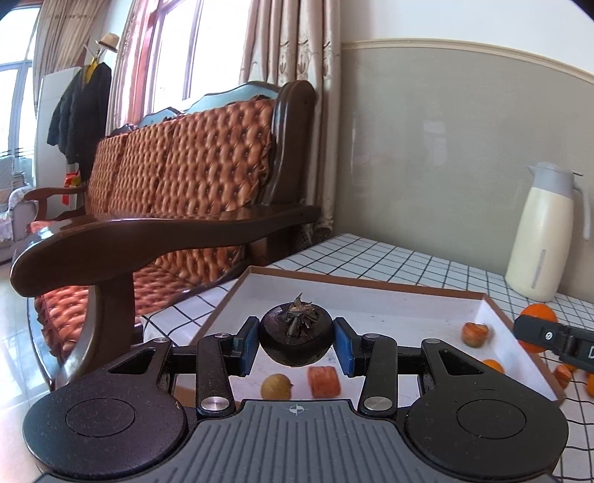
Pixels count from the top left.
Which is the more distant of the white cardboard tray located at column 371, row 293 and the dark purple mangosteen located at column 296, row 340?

white cardboard tray

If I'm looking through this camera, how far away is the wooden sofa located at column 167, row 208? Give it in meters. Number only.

0.814

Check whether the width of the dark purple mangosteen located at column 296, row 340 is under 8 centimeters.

yes

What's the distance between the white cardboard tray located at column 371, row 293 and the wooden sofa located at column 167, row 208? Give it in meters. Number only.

0.726

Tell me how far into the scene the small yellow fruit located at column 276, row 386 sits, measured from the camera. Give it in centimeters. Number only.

19.8

